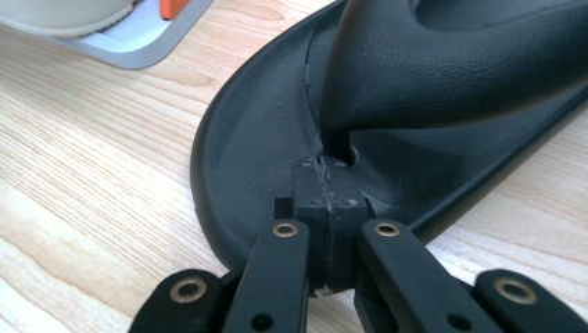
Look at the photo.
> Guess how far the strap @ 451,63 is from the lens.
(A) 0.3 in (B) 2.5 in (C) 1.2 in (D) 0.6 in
(B) 2.5 in
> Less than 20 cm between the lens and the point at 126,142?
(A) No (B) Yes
(B) Yes
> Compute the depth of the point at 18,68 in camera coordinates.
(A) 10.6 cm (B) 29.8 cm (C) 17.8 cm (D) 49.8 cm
(C) 17.8 cm
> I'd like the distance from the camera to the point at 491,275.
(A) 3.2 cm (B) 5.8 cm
(B) 5.8 cm
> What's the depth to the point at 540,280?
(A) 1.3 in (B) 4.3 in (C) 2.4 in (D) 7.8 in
(B) 4.3 in
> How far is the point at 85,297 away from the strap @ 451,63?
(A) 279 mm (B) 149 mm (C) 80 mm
(B) 149 mm
